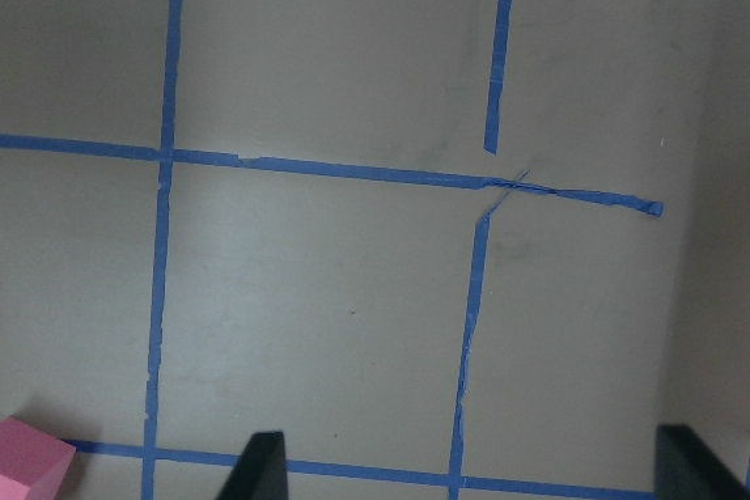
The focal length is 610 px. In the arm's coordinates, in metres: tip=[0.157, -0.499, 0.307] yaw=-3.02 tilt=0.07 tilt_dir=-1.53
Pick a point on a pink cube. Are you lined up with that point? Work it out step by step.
Pink cube: pixel (35, 460)
Going straight down, the gripper lands at: (438, 284)
Gap right in the image ~ -0.304 m
Gap up in the image ~ -0.120 m
Image right, in the arm's axes = (cos(yaw), sin(yaw)) = (cos(-3.02), sin(-3.02)) = (-0.993, -0.121)
Image up, in the arm's axes = (-sin(yaw), cos(yaw)) = (0.121, -0.993)
Move = gap right * image right + gap up * image up = -0.304 * (-0.993, -0.121) + (-0.120) * (0.121, -0.993) = (0.287, 0.156) m
Target = tip + move = (0.157, -0.499) + (0.287, 0.156) = (0.444, -0.343) m
Length of the move = sqrt(0.287**2 + 0.156**2) = 0.327 m
Lined up (within 0.02 m)? 0.327 >= 0.02, so no
